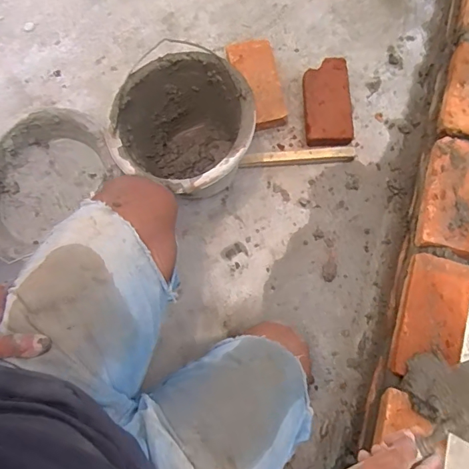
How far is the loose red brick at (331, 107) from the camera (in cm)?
92.4
